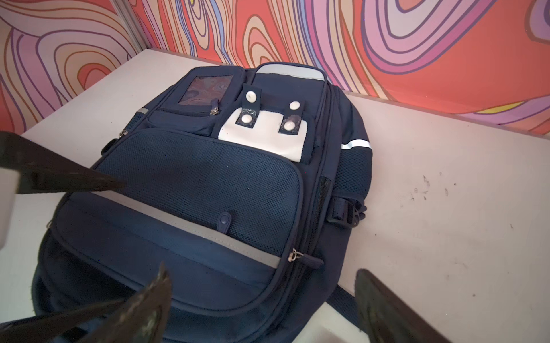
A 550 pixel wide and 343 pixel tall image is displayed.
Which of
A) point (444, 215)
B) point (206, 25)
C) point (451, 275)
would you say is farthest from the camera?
point (206, 25)

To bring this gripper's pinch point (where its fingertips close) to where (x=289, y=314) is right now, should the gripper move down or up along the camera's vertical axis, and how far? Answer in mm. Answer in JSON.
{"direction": "down", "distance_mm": 87}

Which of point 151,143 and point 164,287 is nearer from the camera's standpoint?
point 164,287

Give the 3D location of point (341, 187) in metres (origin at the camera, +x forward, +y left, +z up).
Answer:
(0.268, -0.102, -0.022)

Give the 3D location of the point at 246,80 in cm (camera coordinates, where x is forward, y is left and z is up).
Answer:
(36.4, 4.0, 16.1)

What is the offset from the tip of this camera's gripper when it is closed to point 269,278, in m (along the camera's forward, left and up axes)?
(0.090, -0.001, -0.046)

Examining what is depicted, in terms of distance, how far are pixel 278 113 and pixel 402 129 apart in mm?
262

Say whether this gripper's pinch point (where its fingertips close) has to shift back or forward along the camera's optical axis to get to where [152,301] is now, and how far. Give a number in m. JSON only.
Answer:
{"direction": "back", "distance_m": 0.023}

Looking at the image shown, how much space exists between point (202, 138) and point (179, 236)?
12.2 centimetres

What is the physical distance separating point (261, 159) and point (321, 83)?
0.636 ft

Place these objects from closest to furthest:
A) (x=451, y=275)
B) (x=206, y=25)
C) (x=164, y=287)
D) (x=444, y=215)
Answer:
(x=164, y=287), (x=451, y=275), (x=444, y=215), (x=206, y=25)

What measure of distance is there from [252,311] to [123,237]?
153 mm

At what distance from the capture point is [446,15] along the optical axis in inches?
12.01

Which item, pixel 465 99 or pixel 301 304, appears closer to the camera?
pixel 301 304

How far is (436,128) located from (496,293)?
0.266m

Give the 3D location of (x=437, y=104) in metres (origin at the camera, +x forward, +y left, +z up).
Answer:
(0.390, -0.343, 0.127)

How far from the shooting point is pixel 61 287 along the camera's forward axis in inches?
7.73

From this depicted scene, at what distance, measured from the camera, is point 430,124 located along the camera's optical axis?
0.383m

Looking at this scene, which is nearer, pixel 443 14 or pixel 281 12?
pixel 443 14

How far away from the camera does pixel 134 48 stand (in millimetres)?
636

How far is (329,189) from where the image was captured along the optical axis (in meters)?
0.255

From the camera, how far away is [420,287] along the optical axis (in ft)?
0.756

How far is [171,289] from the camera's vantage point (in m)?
0.085

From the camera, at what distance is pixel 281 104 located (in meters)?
0.306

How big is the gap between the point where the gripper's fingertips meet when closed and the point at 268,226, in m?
0.113

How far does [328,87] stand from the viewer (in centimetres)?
35.3

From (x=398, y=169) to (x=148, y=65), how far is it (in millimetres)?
690
